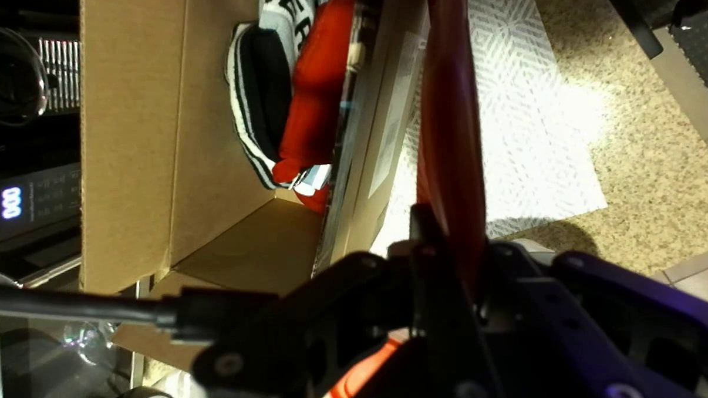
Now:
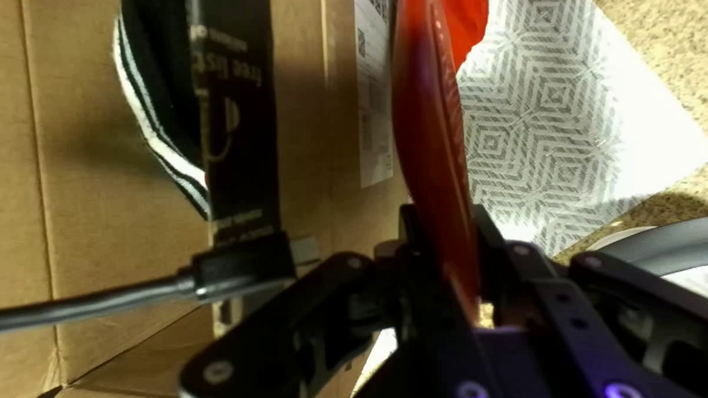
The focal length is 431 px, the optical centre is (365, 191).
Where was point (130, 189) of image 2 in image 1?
[215, 151]
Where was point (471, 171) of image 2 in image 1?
hidden
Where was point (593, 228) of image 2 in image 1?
[512, 230]
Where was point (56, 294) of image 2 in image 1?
[172, 217]
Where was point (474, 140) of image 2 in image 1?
hidden
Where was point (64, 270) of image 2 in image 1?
[177, 203]
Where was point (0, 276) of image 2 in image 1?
[151, 208]
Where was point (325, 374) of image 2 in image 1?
on the gripper
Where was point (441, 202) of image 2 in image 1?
moved
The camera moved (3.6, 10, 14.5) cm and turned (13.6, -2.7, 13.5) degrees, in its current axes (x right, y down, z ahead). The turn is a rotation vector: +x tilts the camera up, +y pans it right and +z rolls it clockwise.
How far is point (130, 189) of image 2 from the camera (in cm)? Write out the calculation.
Match in image 1: (215, 151)
Lens distortion: small
Without the rotation = (215, 151) rotated by (-13.6, 2.7, -13.5) degrees = (242, 287)
Parallax in x = 242 − 130 = 112 px
Pixels from centre = 242 − 365 = -123 px
Depth = (focal length × move right − pixels from centre × move ahead) / parallax = (431 × 3.6 − (-123) × 14.5) / 112 = (1551.6 − (-1783.5)) / 112 = 3335.1 / 112 = 29.8 cm
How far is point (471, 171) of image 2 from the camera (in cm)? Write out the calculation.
Match in image 1: hidden, so can't triangulate
Depth ≈ 40.9 cm
